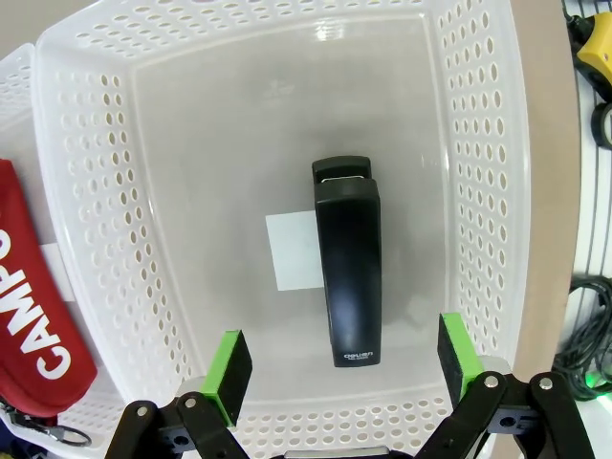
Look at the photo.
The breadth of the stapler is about 2.8 cm.
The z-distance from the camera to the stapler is 16.2 cm.
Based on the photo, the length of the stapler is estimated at 11.9 cm.
